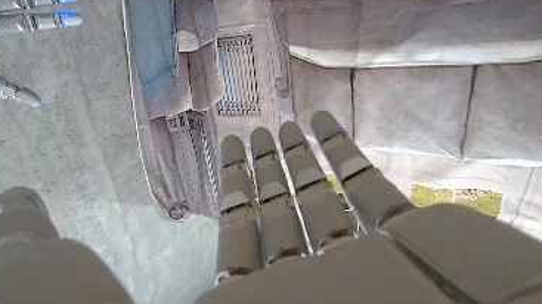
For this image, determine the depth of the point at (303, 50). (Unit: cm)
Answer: About 65.6 cm
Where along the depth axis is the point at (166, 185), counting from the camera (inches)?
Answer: About 45.2 in
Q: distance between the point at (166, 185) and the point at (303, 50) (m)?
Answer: About 0.716 m
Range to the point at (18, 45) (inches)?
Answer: About 31.0 in
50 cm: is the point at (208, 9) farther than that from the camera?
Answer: Yes
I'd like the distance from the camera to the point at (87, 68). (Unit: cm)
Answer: About 92.2 cm
